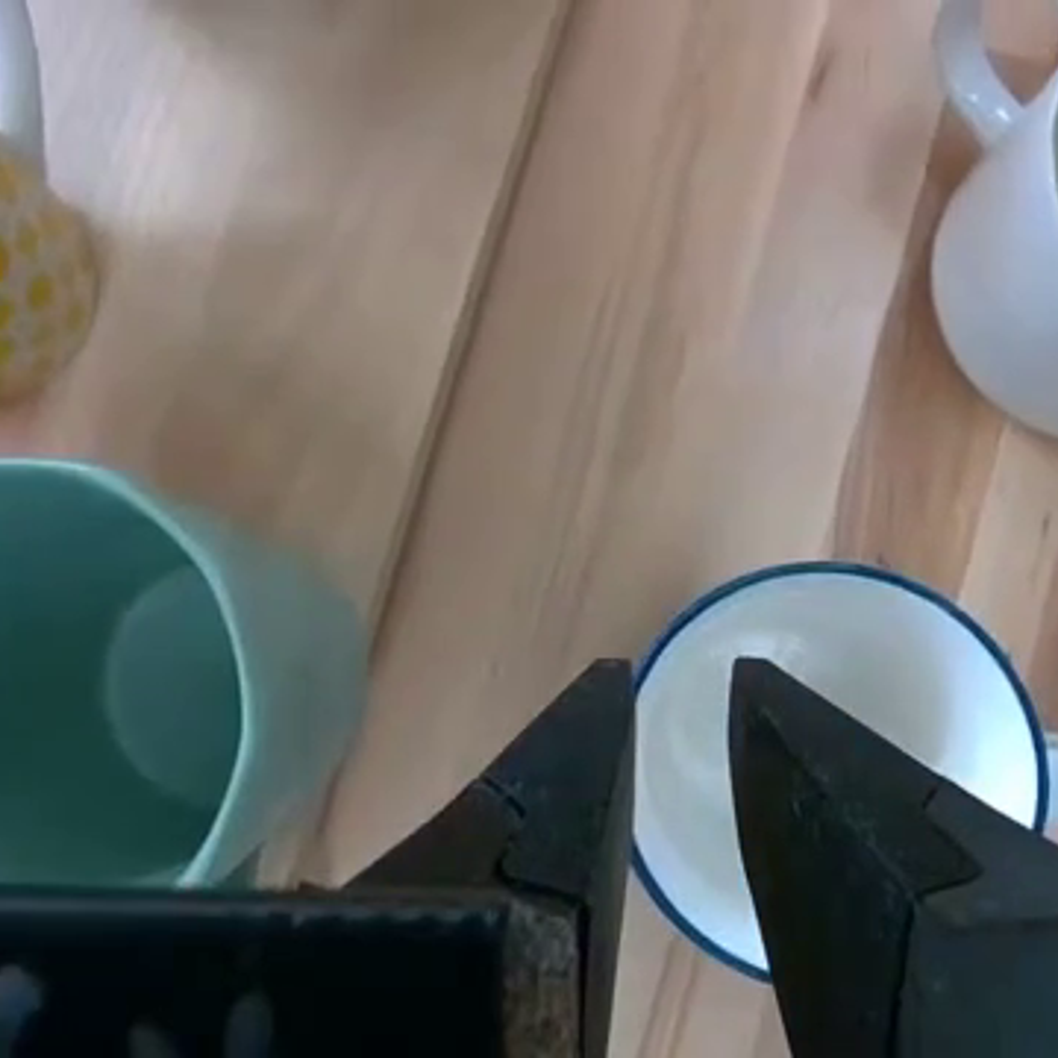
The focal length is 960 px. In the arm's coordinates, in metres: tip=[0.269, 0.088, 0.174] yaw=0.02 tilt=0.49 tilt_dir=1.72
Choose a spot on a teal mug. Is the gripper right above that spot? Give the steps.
Teal mug: at (24, 683)
Going straight down, the gripper lands at: (684, 688)
Gap right in the image ≈ -0.147 m
Gap up in the image ≈ 0.001 m
Image right, in the arm's axes = (cos(yaw), sin(yaw)) = (cos(0.02), sin(0.02)) = (1.000, 0.020)
Image up, in the arm's axes = (-sin(yaw), cos(yaw)) = (-0.020, 1.000)
Move = gap right × image right + gap up × image up = -0.147 × (1.000, 0.020) + 0.001 × (-0.020, 1.000) = (-0.147, -0.002) m
Goal = tip + move = (0.269, 0.088) + (-0.147, -0.002) = (0.122, 0.086) m
Length of the move = √((-0.147)² + (-0.002)²) = 0.147 m
Lined up (within 0.02 m)? 0.147 ≥ 0.02, so no
